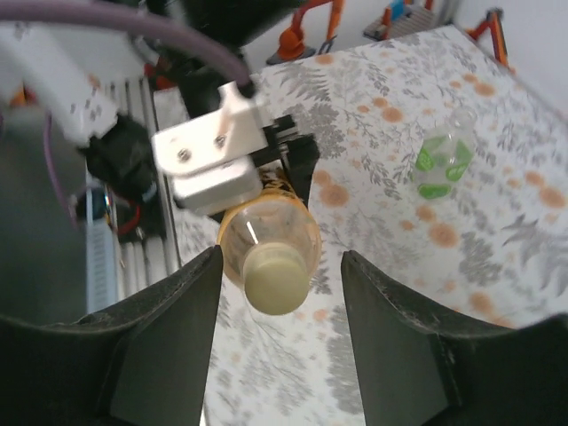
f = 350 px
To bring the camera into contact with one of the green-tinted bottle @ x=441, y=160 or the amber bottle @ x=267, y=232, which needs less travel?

the amber bottle

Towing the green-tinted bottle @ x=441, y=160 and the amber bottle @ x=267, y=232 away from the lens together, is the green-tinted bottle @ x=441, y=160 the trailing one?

no

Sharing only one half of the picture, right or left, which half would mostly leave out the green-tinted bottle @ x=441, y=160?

left

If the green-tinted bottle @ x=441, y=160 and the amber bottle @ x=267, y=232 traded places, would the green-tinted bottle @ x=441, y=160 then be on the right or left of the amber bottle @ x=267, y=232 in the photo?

left

